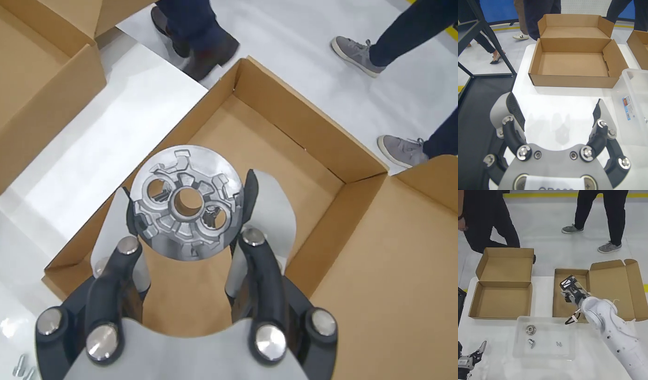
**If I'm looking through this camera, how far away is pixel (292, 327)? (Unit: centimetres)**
7.3

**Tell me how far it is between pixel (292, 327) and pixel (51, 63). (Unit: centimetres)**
40.8

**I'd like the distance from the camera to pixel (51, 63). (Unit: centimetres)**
27.4

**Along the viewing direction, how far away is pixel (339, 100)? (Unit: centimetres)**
110.5

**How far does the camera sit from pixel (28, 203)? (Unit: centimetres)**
24.3

